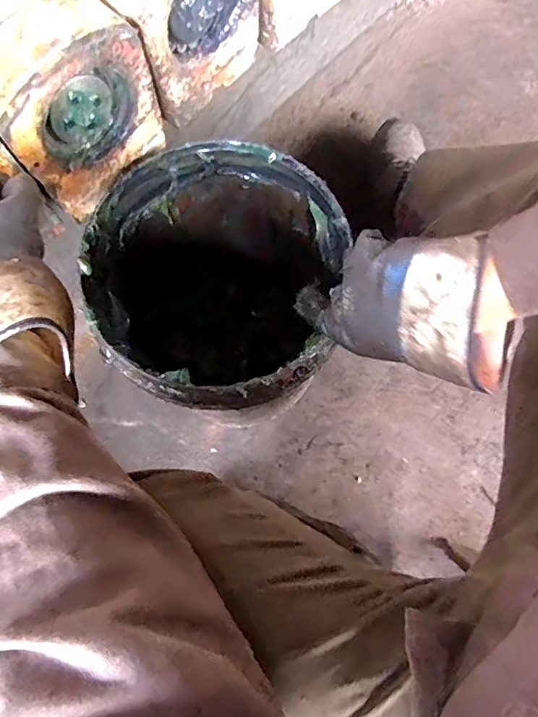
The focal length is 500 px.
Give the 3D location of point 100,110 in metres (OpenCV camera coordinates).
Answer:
(-0.170, -0.250, 0.504)

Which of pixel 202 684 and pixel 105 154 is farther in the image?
pixel 105 154

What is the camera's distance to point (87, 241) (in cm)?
54.3

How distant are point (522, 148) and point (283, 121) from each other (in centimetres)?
55.5

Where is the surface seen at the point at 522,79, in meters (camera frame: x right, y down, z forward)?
(0.515, -0.567, 1.018)

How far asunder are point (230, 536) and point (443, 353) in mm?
199

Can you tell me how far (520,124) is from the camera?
991 mm

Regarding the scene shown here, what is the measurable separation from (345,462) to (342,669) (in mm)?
487

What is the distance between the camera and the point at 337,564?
38.1cm

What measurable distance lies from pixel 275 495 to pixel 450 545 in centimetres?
27.8

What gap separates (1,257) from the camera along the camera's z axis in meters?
0.319

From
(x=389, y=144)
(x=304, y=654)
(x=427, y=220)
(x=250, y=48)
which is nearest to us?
(x=304, y=654)

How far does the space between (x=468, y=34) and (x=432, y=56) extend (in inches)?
3.88

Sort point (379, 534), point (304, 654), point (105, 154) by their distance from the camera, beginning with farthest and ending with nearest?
point (379, 534) > point (105, 154) > point (304, 654)

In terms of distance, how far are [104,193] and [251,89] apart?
0.390 m

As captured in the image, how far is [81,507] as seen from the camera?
0.263 meters

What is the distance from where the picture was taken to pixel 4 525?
0.248 meters

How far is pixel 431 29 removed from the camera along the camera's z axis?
1.055m

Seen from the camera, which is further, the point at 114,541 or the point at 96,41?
the point at 96,41

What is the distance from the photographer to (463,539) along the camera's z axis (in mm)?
770

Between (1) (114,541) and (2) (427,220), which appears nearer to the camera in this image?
(1) (114,541)

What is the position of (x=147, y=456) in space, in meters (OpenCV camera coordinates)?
(-0.197, 0.158, 0.810)

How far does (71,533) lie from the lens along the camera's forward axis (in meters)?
0.251
